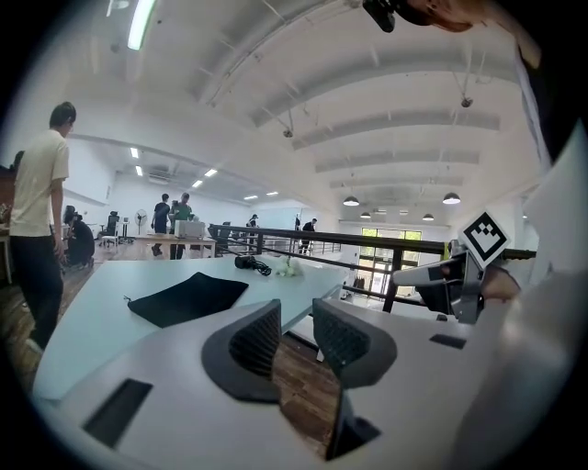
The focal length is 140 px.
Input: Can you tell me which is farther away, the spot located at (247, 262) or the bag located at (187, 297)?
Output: the spot located at (247, 262)
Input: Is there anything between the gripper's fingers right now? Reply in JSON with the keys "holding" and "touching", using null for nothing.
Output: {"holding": null, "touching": null}
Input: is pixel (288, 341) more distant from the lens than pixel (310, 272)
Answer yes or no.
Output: yes
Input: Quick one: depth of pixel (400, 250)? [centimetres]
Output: 77.6 cm
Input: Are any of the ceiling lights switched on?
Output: Yes, several are.
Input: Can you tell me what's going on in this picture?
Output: A fisheye view past an open gripper with black ridged fingers shows a pale table with a flat black item on it, in a large white room where several people are standing around.
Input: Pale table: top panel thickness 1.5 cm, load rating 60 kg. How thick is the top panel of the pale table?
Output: 1.5 cm
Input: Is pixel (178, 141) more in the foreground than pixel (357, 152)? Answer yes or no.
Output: yes
